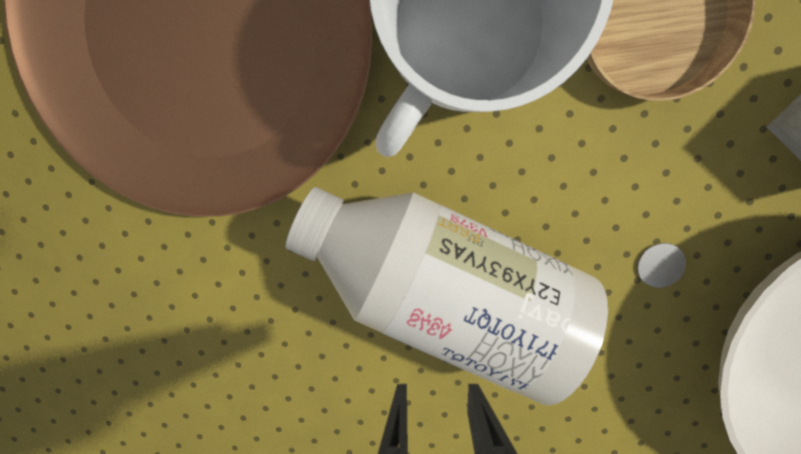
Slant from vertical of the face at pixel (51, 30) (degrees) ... 69
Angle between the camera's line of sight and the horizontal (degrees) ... 76
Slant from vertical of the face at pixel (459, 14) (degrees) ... 90
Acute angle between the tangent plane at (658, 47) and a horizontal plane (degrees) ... 0
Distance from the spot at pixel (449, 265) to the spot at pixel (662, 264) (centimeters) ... 12.4
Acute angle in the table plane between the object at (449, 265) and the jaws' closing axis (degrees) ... 25
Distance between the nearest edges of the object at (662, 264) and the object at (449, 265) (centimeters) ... 3.5
